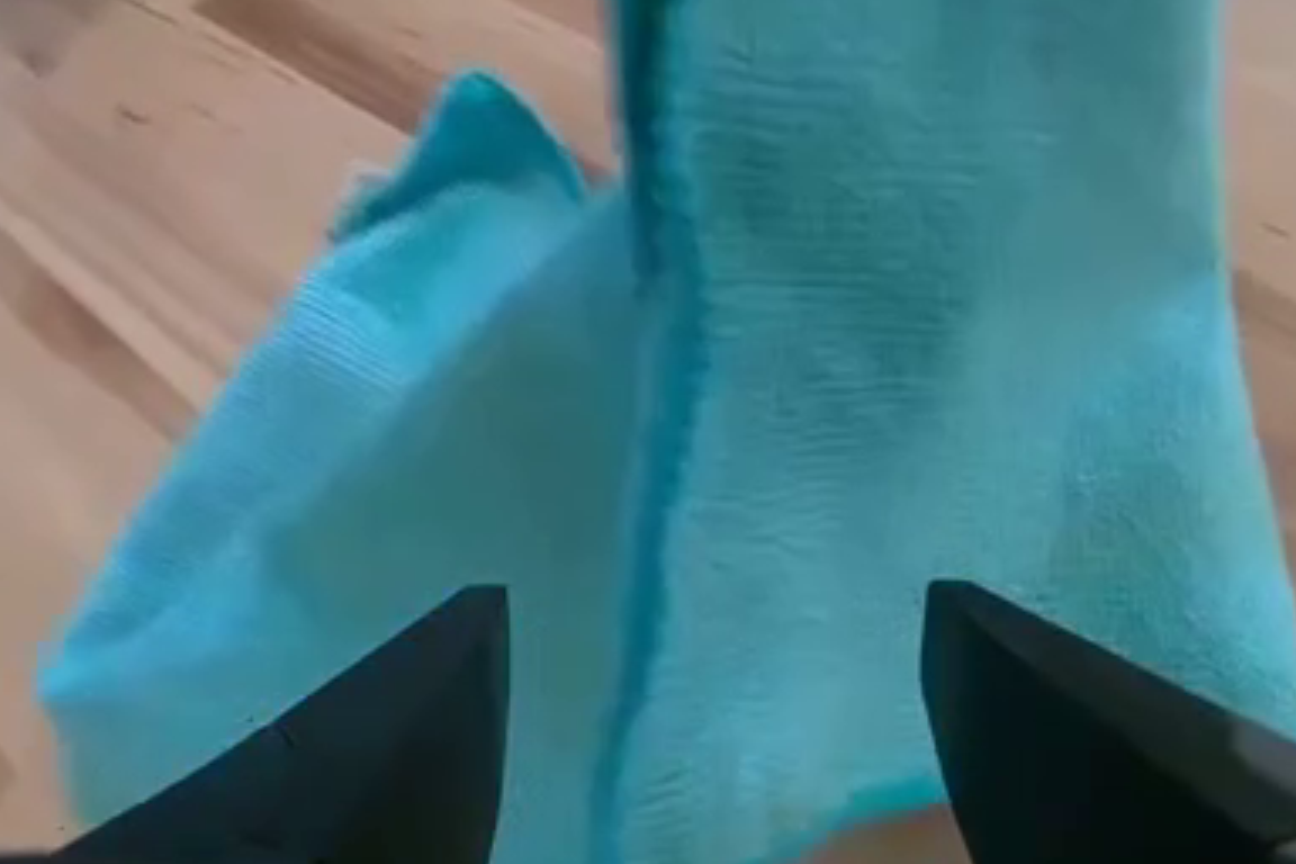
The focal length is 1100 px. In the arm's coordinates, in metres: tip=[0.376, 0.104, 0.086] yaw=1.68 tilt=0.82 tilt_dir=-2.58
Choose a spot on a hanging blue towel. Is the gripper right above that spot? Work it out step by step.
Hanging blue towel: pixel (943, 339)
Going straight down, the gripper lands at: (894, 712)
Gap right in the image ≈ 0.016 m
Gap up in the image ≈ 0.055 m
Image right, in the arm's axes = (cos(yaw), sin(yaw)) = (cos(1.68), sin(1.68)) = (-0.109, 0.994)
Image up, in the arm's axes = (-sin(yaw), cos(yaw)) = (-0.994, -0.109)
Move = gap right · image right + gap up · image up = 0.016 · (-0.109, 0.994) + 0.055 · (-0.994, -0.109) = (-0.056, 0.010) m
Goal = tip + move = (0.376, 0.104) + (-0.056, 0.010) = (0.320, 0.114) m
Distance to move = √((-0.056)² + 0.010²) = 0.057 m
Lined up (within 0.02 m)? 0.057 ≥ 0.02, so no
